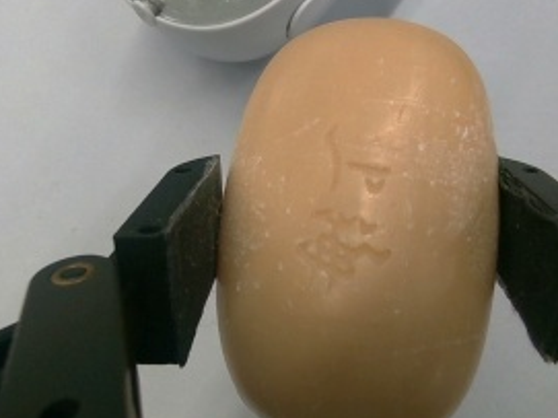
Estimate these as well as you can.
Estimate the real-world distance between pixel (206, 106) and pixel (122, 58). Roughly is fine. ~0.05 m
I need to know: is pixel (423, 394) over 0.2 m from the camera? No
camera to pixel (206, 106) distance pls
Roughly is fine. ~0.20 m
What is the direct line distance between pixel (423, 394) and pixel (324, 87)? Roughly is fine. ~0.06 m
